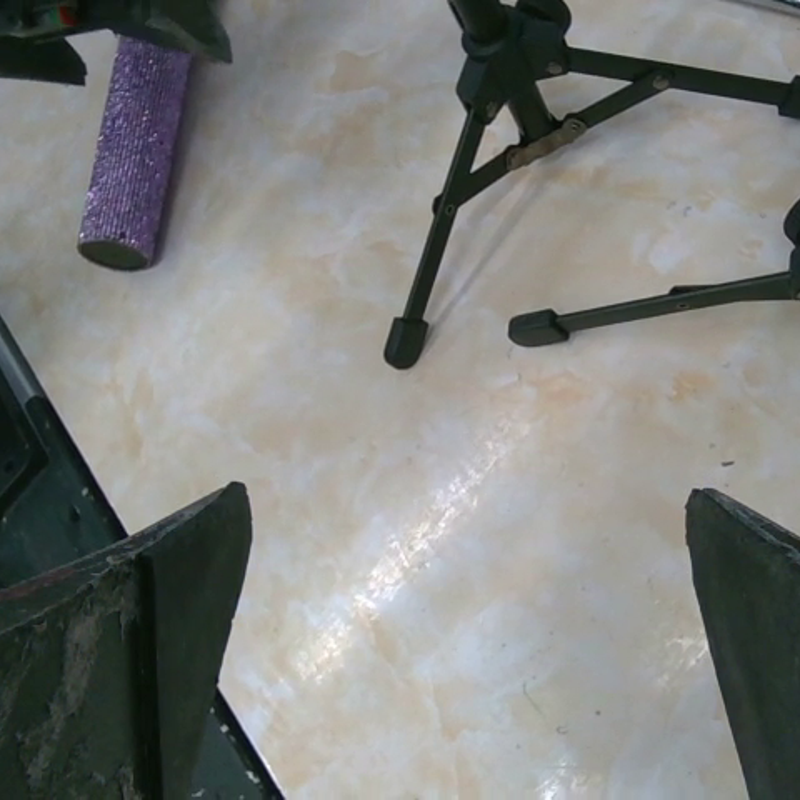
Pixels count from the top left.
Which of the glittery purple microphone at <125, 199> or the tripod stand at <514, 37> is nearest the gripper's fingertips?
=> tripod stand
